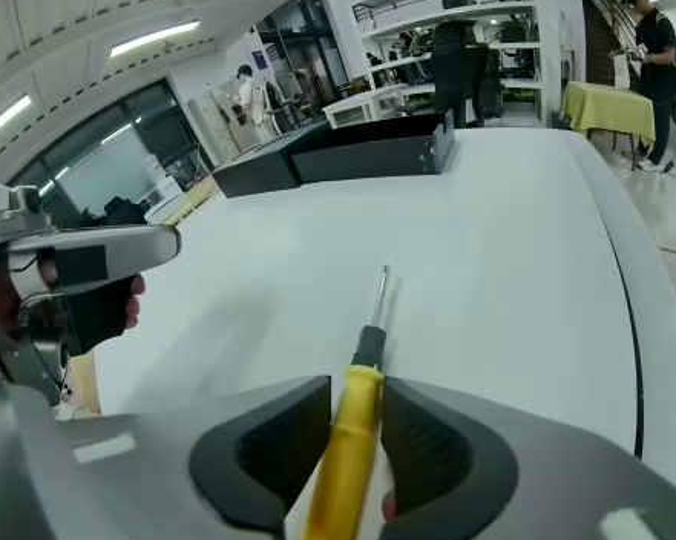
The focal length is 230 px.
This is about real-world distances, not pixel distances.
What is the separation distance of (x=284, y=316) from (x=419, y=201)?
0.554 ft

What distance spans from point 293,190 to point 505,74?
3725mm

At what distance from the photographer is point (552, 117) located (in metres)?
1.685

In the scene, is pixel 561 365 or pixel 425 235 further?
pixel 425 235

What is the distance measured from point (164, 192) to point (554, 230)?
4.730 metres

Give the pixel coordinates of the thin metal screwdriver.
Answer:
(345, 477)

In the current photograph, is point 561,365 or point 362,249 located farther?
point 362,249

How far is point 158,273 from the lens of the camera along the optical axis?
0.366 m

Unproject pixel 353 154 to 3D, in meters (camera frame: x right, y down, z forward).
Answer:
(0.018, -0.150, 0.282)

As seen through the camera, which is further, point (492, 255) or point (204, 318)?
point (204, 318)

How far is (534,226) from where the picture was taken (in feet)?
0.475

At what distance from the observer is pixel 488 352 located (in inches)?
4.11

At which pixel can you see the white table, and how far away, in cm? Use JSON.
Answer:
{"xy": [498, 246], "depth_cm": 14.7}

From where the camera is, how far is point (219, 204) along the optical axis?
0.497 m

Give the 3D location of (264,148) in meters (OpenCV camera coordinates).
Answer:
(-0.148, -0.239, 0.421)

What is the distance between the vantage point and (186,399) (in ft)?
0.515

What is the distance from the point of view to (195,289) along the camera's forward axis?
0.882 ft

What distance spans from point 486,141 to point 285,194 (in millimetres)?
323

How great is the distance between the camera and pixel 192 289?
273mm
